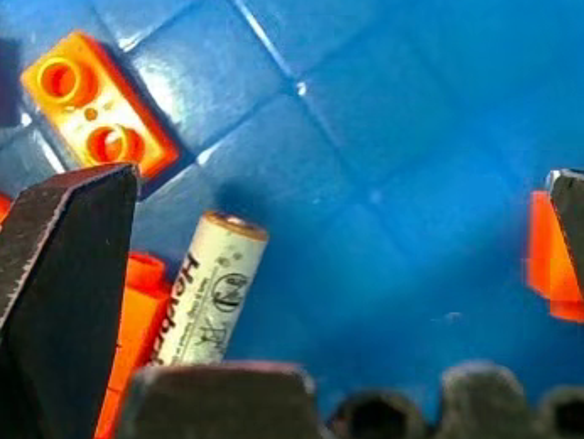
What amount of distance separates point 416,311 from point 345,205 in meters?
0.025

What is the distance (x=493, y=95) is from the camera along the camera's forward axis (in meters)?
0.126

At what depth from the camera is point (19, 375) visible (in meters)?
0.064

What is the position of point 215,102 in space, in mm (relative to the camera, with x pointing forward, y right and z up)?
(132, -15, 24)

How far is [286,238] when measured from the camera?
0.434ft

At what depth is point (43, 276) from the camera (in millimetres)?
68

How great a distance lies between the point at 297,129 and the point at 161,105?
2.8cm

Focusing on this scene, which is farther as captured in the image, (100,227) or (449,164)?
(449,164)

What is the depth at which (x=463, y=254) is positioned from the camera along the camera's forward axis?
0.129m

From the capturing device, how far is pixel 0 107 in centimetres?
13.6

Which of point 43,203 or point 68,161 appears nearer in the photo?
point 43,203

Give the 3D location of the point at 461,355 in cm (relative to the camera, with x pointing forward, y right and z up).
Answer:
(13.0, 3.3, -2.6)

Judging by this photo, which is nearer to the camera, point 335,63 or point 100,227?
point 100,227

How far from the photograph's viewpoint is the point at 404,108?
129mm

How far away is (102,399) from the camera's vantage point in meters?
0.084

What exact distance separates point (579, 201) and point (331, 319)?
54 millimetres

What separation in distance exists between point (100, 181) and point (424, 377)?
75mm

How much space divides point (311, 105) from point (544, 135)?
0.148ft

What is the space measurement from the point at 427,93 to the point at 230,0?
0.043 m

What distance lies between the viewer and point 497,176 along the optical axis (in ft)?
0.417

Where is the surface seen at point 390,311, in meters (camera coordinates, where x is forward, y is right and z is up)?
(0.131, 0.019, -0.018)
